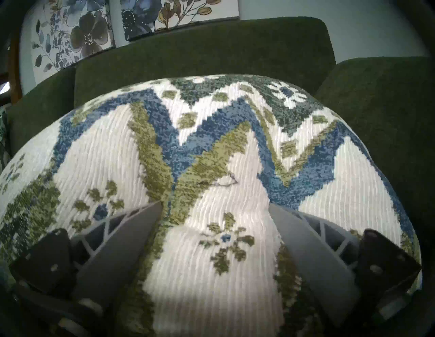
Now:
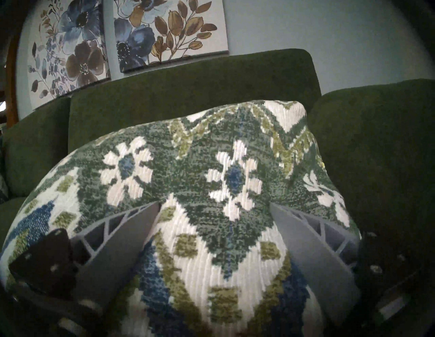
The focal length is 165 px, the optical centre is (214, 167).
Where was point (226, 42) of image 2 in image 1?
[237, 7]
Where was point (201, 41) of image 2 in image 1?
[210, 6]
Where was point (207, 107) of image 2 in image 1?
[217, 72]
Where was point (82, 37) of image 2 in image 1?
[87, 9]
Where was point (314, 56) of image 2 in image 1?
[328, 28]
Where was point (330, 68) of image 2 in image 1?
[344, 42]
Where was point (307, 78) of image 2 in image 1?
[322, 46]
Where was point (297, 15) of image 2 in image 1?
out of view
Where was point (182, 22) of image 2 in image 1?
out of view
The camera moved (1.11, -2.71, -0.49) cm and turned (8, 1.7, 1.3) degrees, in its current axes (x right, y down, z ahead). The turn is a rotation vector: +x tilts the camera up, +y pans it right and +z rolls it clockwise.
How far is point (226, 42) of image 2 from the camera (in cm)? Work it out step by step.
In image 1: (237, 7)
Lens distortion: too large to triangulate
Depth by eye ≈ 77.7 cm
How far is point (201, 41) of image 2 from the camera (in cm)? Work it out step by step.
In image 1: (210, 6)
Lens distortion: too large to triangulate
Depth by eye ≈ 78.1 cm
